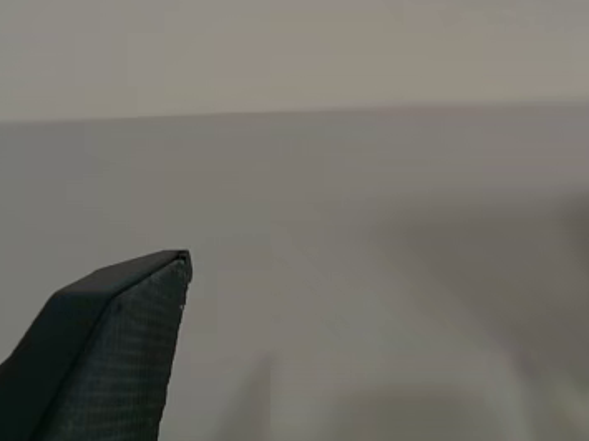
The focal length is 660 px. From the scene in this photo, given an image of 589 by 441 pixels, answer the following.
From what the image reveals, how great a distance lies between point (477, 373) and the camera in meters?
0.174

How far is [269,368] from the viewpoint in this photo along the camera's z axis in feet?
0.571

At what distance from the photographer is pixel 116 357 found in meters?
0.076

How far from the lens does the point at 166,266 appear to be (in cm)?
9.5

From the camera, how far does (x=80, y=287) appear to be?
0.081 meters

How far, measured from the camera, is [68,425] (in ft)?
0.216

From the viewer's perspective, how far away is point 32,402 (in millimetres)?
65

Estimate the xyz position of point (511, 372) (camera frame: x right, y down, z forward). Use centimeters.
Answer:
(5.9, 4.2, 17.4)

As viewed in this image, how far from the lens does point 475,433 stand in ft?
0.530

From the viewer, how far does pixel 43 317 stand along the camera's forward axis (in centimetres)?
7.5

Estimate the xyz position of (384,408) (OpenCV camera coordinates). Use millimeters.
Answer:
(23, 48, 167)
